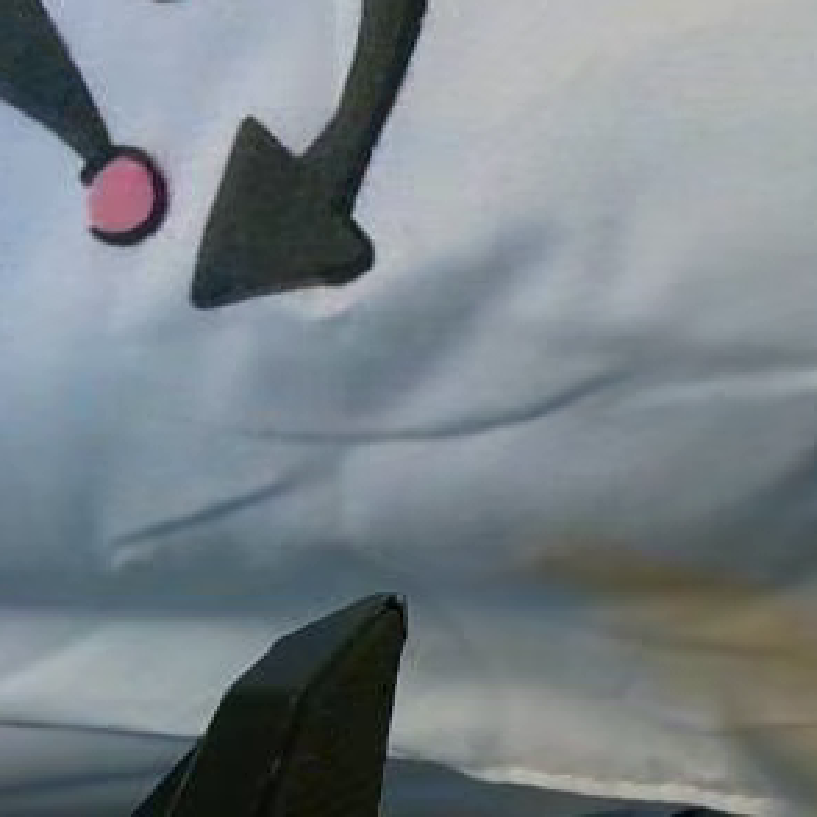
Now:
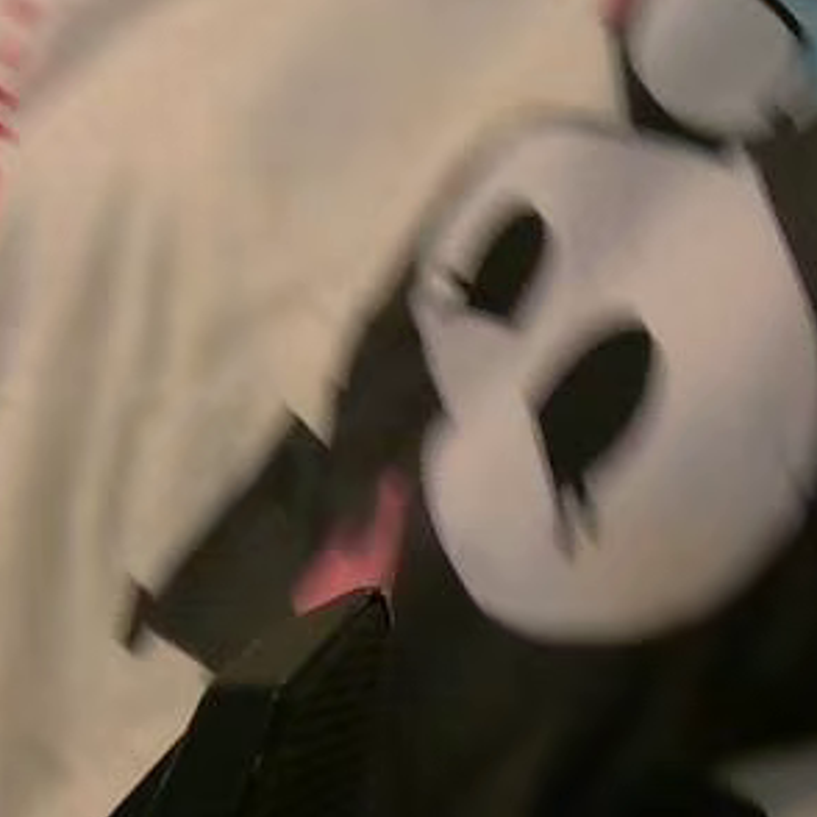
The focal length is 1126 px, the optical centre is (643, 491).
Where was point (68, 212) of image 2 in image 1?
out of view
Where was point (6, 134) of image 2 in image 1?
out of view
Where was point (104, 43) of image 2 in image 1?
out of view
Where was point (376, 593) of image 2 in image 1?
out of view
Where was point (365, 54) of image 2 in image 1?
out of view
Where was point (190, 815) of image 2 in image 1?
on the gripper
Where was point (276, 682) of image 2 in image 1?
on the gripper
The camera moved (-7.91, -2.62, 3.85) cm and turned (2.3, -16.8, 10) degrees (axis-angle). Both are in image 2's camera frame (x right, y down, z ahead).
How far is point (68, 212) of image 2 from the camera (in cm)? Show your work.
Same point in image 1: out of view, so can't triangulate
Depth by eye: about 25.3 cm
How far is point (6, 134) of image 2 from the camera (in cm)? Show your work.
Same point in image 1: out of view, so can't triangulate
Depth by eye: about 28.2 cm
